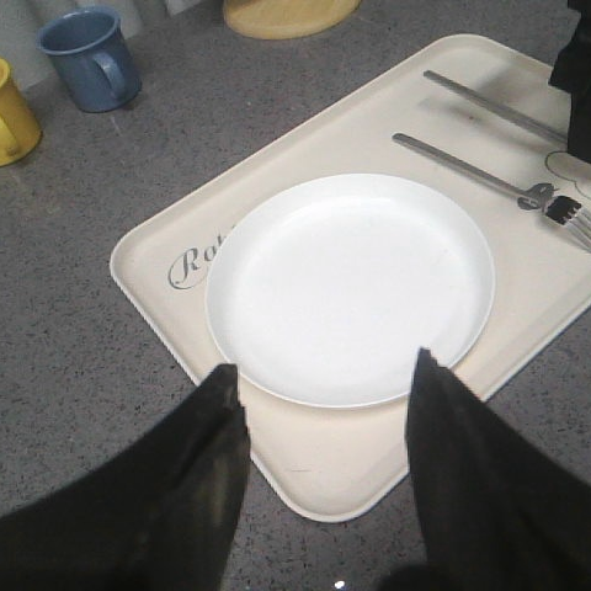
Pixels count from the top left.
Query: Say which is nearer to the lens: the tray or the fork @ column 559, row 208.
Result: The tray
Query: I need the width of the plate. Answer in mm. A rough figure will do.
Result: Roughly 182mm
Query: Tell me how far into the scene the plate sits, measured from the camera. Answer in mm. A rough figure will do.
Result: Roughly 405mm
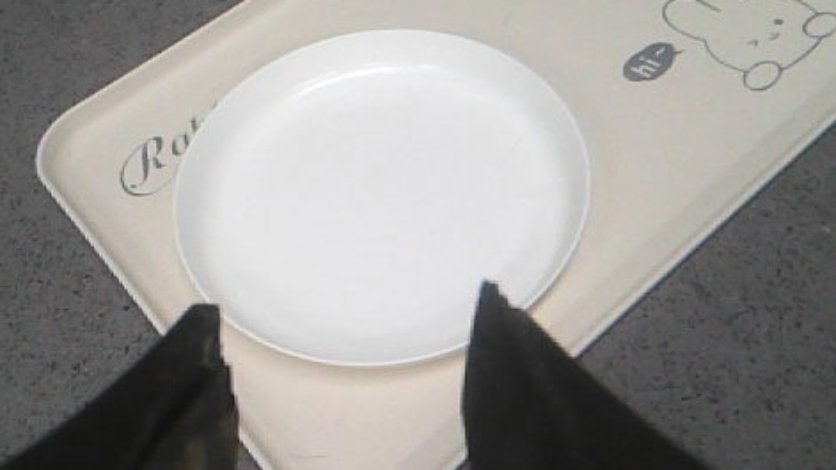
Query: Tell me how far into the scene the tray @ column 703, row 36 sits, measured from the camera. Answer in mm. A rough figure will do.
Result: Roughly 434mm
